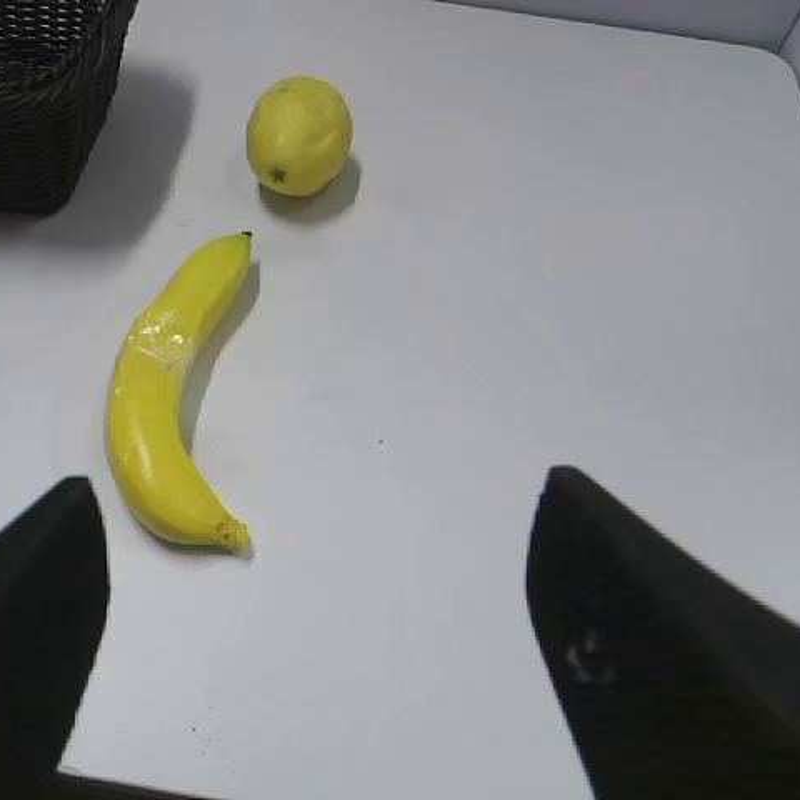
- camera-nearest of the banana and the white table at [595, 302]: banana
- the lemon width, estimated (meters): 0.060
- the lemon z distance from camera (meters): 0.454
